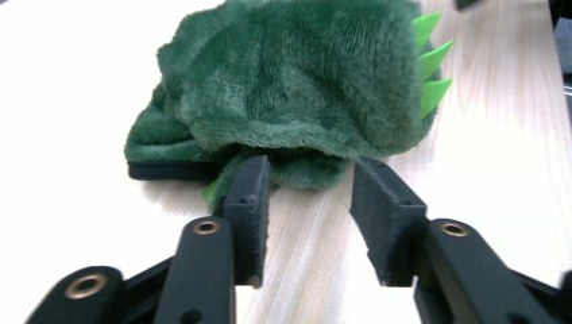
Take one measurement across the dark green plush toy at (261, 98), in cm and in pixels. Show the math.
True size ≈ 14.5 cm
Edges: (153, 98), (440, 98)
Size in pixels = 440 − 153 = 287 px
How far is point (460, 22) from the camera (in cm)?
25.9
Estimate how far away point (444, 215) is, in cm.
16.3
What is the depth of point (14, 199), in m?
0.170
